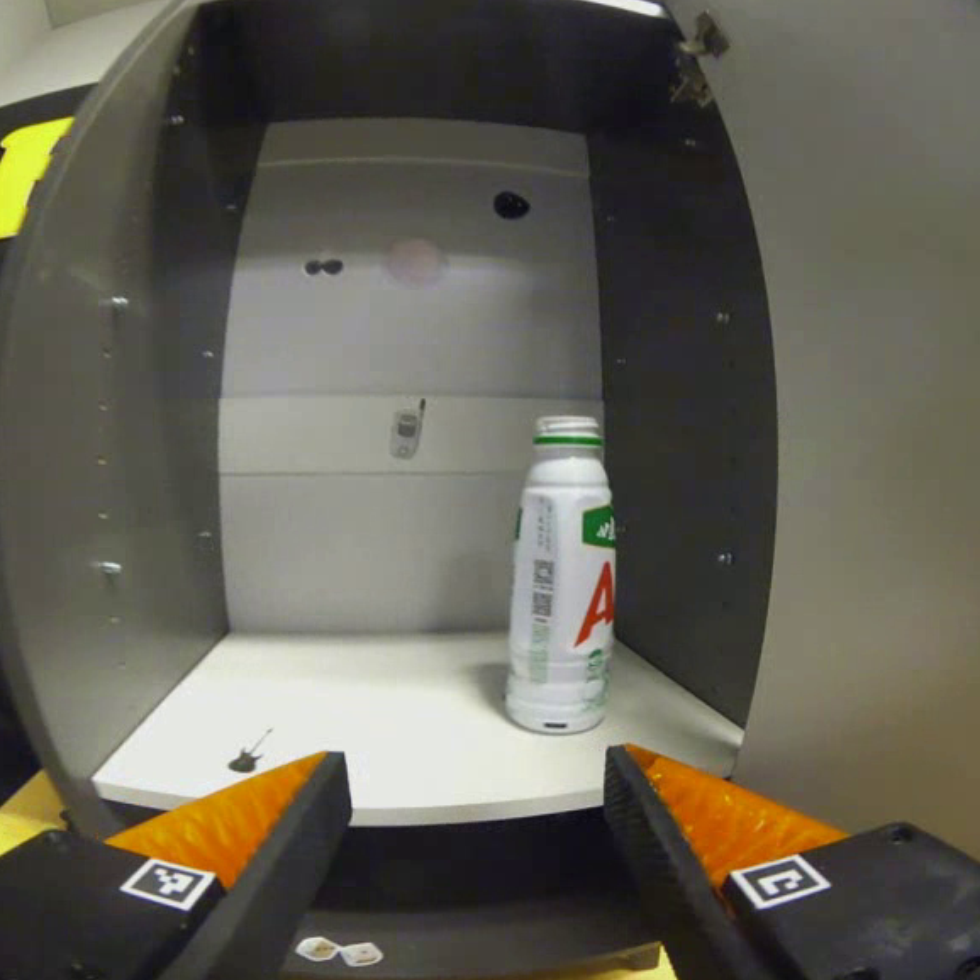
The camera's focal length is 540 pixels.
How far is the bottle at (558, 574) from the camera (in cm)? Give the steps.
Physical span ≈ 5.5 cm
Edges: (514, 572), (614, 578)
Span in the image = √((614 − 514)² + (578 − 572)²) = 100 px
Depth = focal length × physical span ÷ span in the image = 540 × 5.5 ÷ 100 = 29.7 cm
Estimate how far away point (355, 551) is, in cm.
47.8
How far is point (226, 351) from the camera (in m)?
0.449
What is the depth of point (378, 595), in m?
0.485
